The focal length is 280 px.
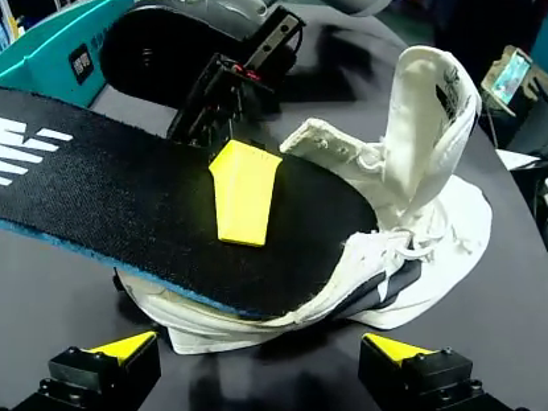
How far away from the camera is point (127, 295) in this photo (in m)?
0.20

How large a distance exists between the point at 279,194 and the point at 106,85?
446 mm

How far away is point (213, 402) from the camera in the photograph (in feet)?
0.50

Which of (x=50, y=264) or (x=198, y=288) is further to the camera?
(x=50, y=264)

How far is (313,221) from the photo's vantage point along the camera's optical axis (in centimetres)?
13.5

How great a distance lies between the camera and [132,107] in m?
0.34

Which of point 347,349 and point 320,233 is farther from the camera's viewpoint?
point 347,349

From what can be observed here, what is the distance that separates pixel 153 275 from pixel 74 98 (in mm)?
387

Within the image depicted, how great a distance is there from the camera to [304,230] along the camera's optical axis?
0.427 feet

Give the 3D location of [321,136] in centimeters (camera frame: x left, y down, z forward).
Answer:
(-2.3, -3.4, 13.4)

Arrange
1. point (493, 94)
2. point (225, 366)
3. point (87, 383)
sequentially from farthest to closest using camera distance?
point (493, 94) → point (225, 366) → point (87, 383)

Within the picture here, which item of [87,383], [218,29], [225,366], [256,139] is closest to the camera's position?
[87,383]

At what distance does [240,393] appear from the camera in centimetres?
15.8

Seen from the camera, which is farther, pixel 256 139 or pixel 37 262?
pixel 37 262

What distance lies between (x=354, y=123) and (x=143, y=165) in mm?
282

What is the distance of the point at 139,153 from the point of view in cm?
9.6

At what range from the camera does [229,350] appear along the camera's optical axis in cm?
17.6

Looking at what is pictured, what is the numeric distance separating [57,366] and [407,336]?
218 millimetres

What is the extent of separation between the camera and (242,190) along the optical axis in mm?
107

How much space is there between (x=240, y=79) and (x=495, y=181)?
0.34m

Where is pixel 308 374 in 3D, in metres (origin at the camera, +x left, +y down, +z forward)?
(-0.024, 0.116, 0.167)

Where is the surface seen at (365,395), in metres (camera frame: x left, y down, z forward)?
(-0.066, 0.133, 0.157)
